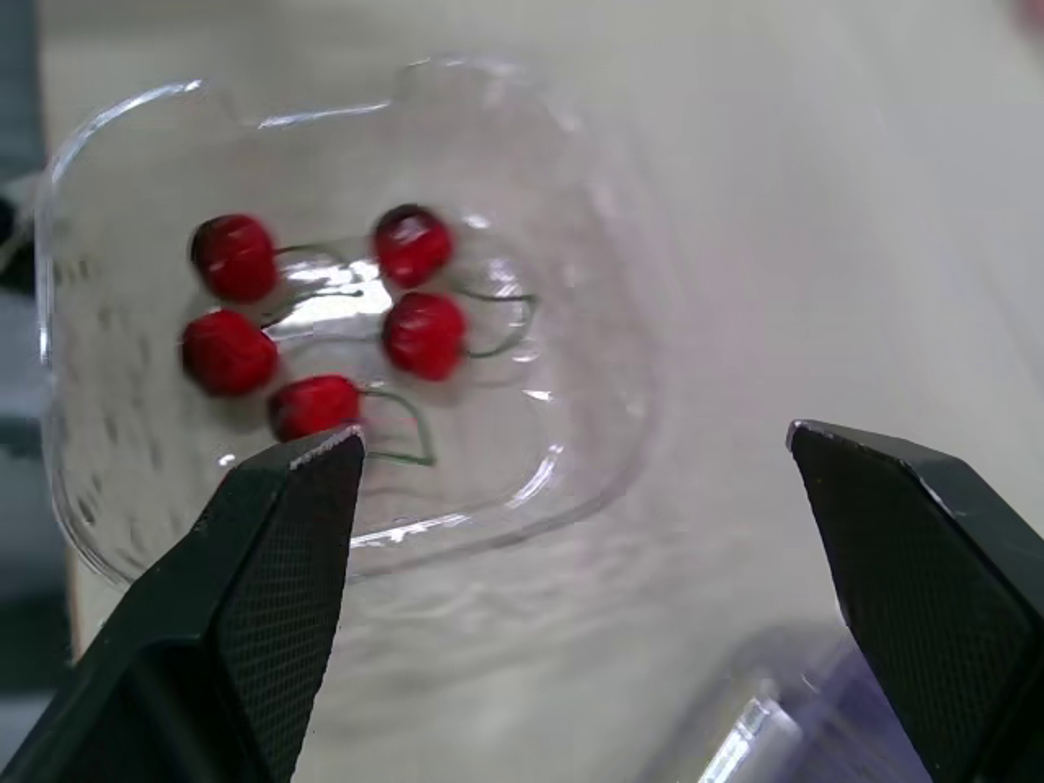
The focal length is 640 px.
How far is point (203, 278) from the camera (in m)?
0.23
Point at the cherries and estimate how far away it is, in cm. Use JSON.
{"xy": [423, 335], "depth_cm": 23.3}
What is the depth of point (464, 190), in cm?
27.2
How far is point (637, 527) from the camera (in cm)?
23.5
